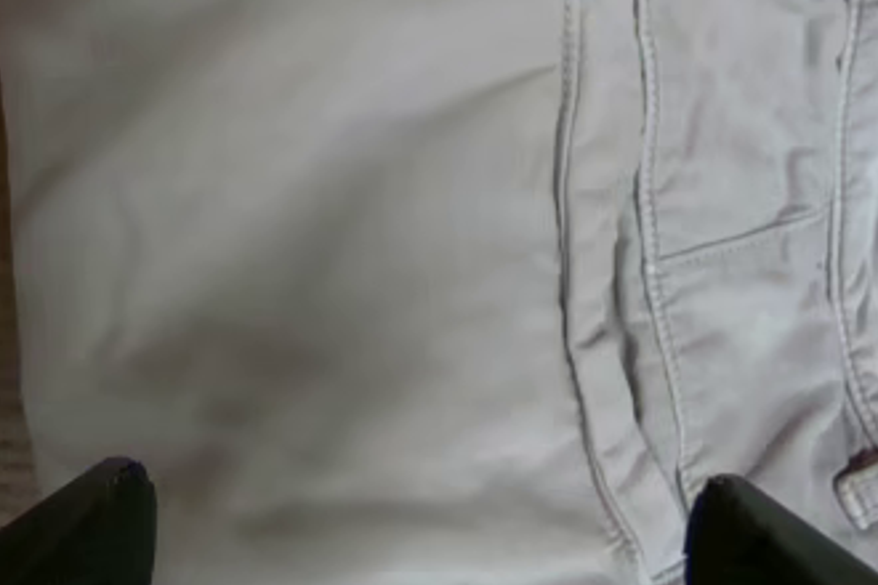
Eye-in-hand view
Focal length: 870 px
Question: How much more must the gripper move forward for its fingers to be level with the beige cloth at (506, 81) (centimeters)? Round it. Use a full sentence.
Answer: Counting only the direction the gripper points, the beige cloth is ahead of the jaw tips by 10 cm.

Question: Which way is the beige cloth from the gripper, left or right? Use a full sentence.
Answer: From the hand's current position, the beige cloth is to the right.

